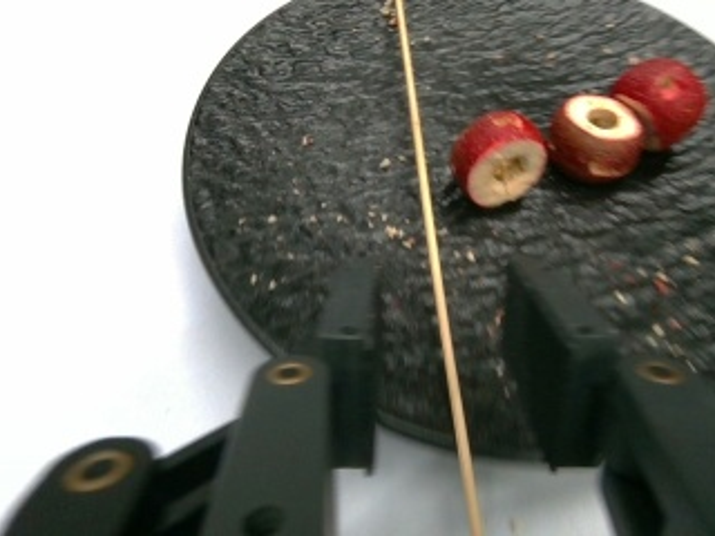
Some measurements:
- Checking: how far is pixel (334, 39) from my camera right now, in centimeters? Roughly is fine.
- 19 cm
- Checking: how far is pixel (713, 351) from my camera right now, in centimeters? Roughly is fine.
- 13 cm
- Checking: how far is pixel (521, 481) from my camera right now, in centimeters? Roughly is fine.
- 13 cm
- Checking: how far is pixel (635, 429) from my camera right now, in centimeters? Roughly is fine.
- 6 cm
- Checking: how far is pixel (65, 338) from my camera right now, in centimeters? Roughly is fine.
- 15 cm
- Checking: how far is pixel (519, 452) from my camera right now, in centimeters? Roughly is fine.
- 11 cm
